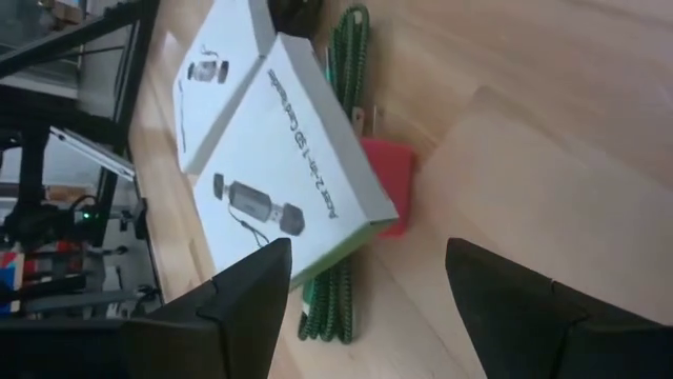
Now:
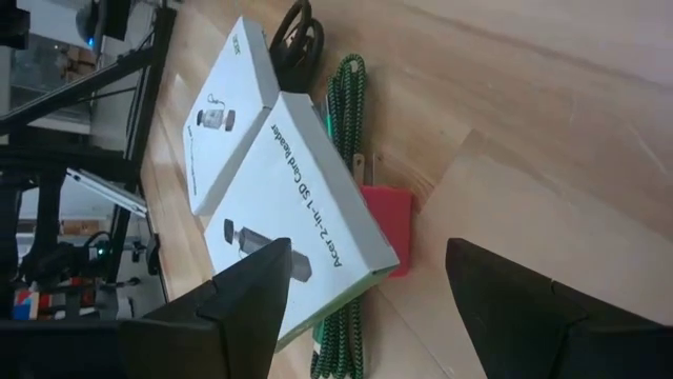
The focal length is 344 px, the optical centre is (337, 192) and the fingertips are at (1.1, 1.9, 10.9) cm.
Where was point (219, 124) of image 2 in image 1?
[211, 77]
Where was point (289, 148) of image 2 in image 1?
[286, 95]
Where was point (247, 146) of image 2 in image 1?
[240, 97]
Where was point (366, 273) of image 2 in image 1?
[364, 222]
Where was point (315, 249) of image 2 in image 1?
[309, 202]
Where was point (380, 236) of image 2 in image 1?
[379, 189]
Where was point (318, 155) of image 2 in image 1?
[316, 100]
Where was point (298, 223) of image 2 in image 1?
[292, 175]
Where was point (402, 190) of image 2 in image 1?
[403, 146]
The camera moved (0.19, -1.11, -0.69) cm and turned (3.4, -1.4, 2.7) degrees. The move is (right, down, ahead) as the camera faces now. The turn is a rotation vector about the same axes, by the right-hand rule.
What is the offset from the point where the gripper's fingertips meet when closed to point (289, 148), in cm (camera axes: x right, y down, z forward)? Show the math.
Same point in image 1: (286, 95)
Lens distortion: small
Corrected for the turn = (286, 95) rotated by (-3.4, 1.4, -2.7) degrees = (291, 119)
Parallax in y = 119 - 148 = -29 px
Pixels from centre = 119 - 192 = -73 px
Depth = (focal length * move down - pixels from centre * move ahead) / parallax = (344 * (-1.11) - (-73) * (-0.69)) / (-29) = (-381.84 - 50.37) / (-29) = -432.21 / (-29) = 14.9 cm
Right of the camera = (x - centre x) * depth / focal length = (289 - 337) * 14.9 / 344 = -2.1 cm
Down from the camera = (y - centre y) * depth / focal length = (148 - 192) * 14.9 / 344 = -1.9 cm
Offset = (right, down, depth) - fingertips = (-2.1, -1.9, 14.9) - (1.1, 1.9, 10.9) = (-3.2, -3.8, 4.0) cm
If I closed now, would that point be between the fingertips? no
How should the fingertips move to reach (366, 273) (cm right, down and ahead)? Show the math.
Same point in image 1: (364, 222)
Lens distortion: small
Corrected for the turn = (364, 222) rotated by (-3.4, 1.4, -2.7) degrees = (375, 241)
Parallax in y = 241 - 273 = -32 px
Pixels from centre = 241 - 192 = 49 px
Depth = (focal length * move down - pixels from centre * move ahead) / parallax = (344 * (-1.11) - 49 * (-0.69)) / (-32) = (-381.84 - (-33.81)) / (-32) = -348.03 / (-32) = 10.9 cm
Right of the camera = (x - centre x) * depth / focal length = (366 - 337) * 10.9 / 344 = 0.9 cm
Down from the camera = (y - centre y) * depth / focal length = (273 - 192) * 10.9 / 344 = 2.6 cm
Offset = (right, down, depth) - fingertips = (0.9, 2.6, 10.9) - (1.1, 1.9, 10.9) = (-0.2, 0.7, 0.0) cm
If I closed now, would that point be between the fingertips? yes
